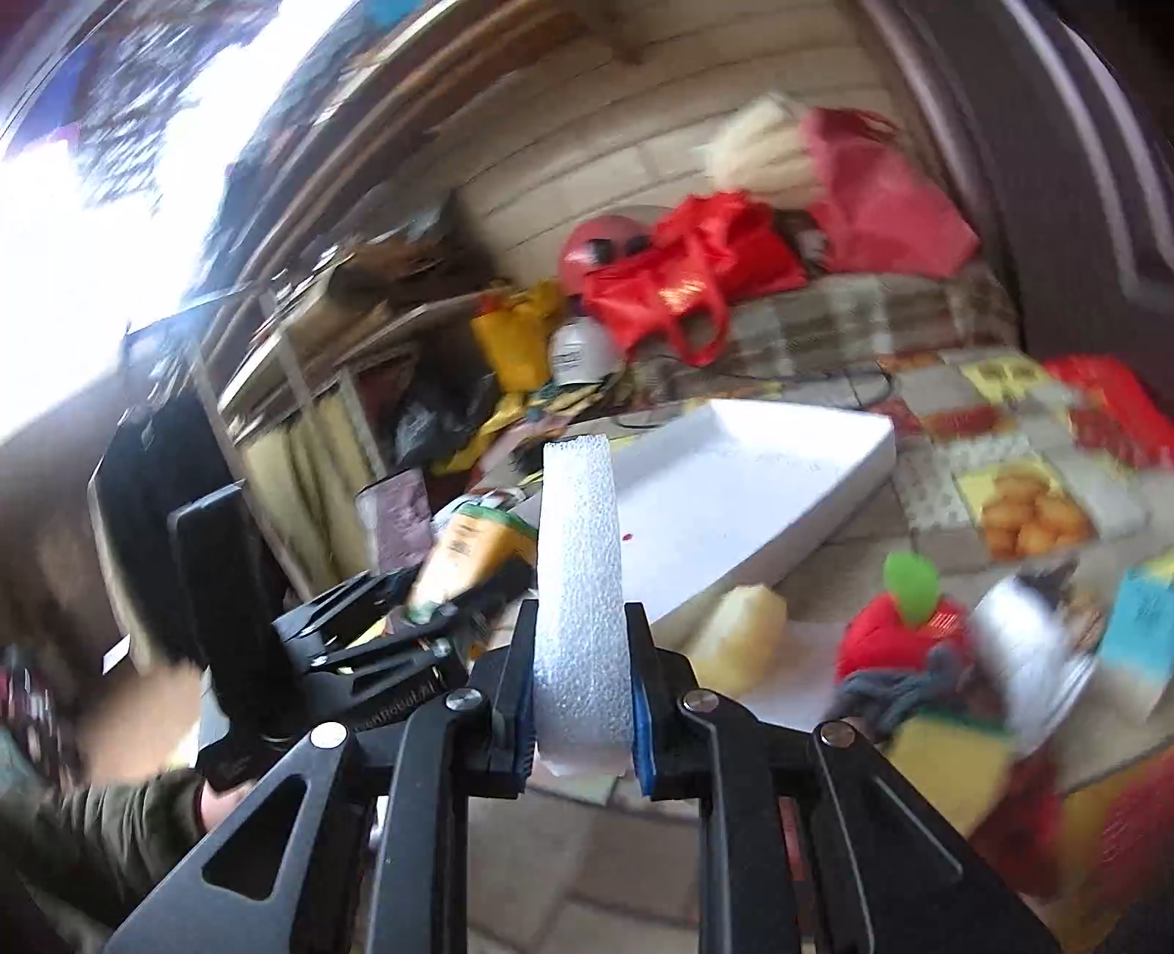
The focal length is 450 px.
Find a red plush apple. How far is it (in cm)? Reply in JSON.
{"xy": [898, 627], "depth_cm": 14.9}
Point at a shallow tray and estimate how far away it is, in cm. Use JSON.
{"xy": [740, 506], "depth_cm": 36.8}
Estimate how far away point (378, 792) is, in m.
0.063
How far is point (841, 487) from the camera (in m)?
0.280
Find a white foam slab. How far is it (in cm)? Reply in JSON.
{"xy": [580, 587], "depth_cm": 11.5}
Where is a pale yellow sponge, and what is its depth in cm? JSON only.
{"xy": [738, 630], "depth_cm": 18.7}
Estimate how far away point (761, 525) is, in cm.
33.1
